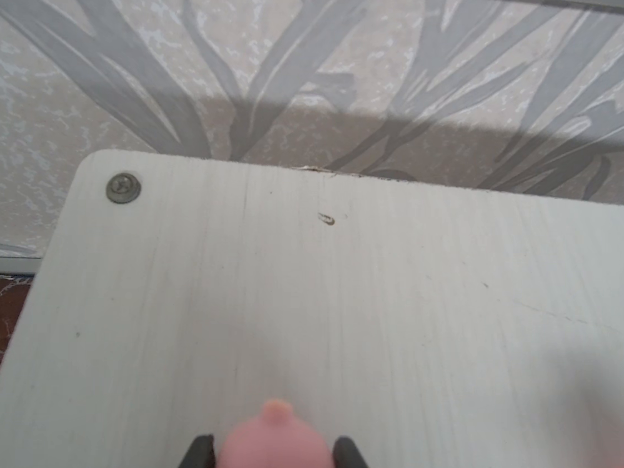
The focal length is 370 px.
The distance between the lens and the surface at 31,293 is 111 mm.
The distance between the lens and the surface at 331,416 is 111 mm.
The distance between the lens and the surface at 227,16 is 268 mm.
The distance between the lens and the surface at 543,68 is 332 mm.
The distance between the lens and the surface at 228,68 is 299 mm.
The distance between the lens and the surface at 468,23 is 294 mm.
